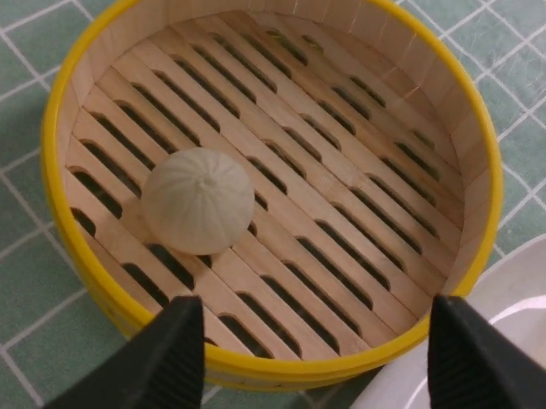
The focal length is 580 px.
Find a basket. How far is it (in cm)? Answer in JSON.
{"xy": [254, 60], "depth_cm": 33.5}
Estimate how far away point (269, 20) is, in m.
0.342
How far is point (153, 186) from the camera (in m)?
0.261
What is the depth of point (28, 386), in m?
0.265
